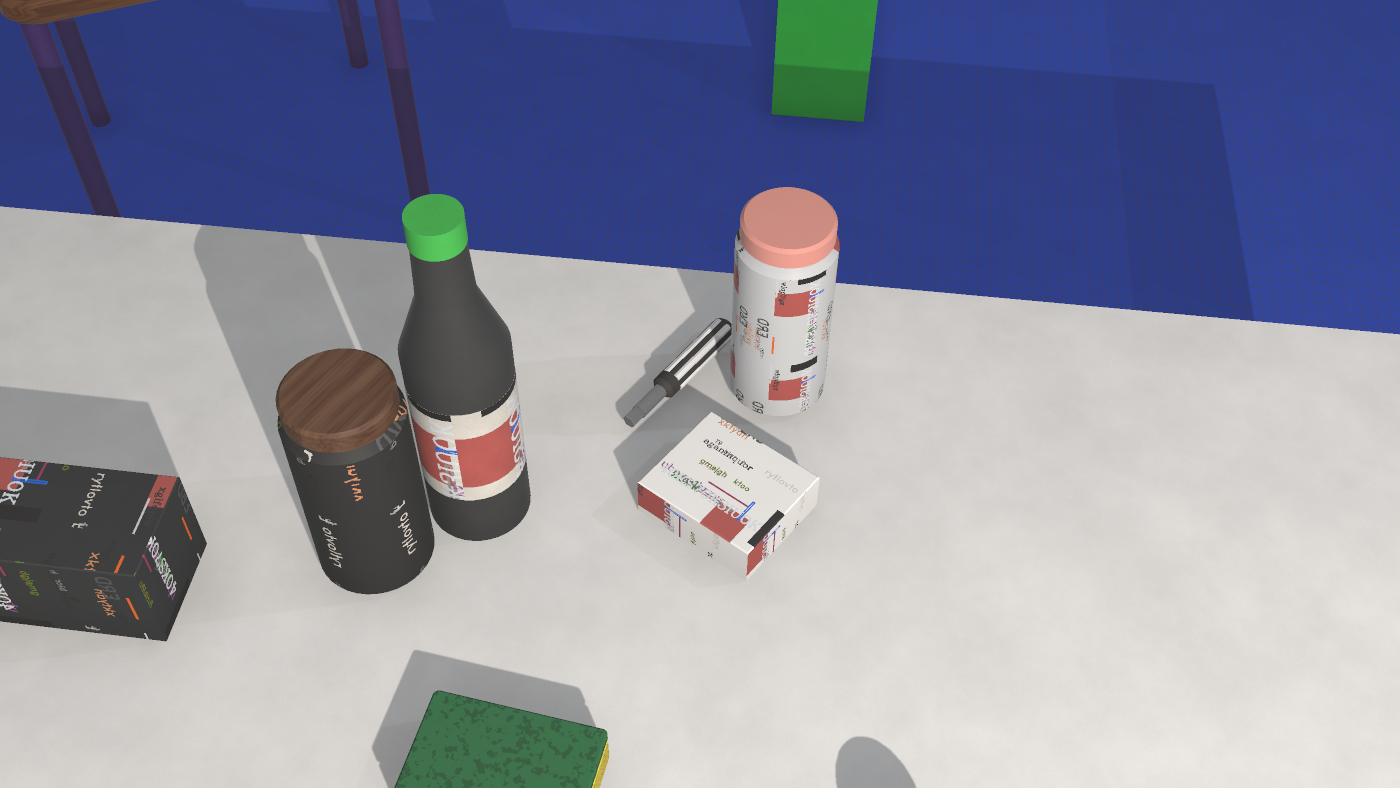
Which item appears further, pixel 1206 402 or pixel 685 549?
pixel 1206 402

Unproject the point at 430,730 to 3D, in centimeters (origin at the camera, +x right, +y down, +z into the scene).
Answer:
(-13.8, 17.3, 77.5)

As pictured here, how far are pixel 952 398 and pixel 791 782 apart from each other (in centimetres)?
28.7

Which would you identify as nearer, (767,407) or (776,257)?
(776,257)

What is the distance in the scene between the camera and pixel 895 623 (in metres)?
0.852

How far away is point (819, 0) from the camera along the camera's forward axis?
2.051m

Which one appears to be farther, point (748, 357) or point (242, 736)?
point (748, 357)

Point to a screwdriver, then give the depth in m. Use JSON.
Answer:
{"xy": [683, 367], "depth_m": 0.954}

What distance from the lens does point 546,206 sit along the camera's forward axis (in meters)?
2.080

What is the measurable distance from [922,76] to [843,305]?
53.20 inches

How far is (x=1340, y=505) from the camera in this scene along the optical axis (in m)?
0.910

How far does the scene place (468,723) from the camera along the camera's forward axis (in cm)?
77.8

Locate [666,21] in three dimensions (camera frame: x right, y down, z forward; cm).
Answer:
(-5.2, -58.2, 235.9)

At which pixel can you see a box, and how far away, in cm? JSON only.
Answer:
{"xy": [728, 494], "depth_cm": 87.5}

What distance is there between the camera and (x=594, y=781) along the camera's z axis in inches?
30.15

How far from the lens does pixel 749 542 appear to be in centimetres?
85.3

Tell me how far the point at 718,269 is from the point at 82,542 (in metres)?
1.275

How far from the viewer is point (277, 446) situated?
93.0 centimetres

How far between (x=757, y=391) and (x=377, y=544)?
9.90 inches
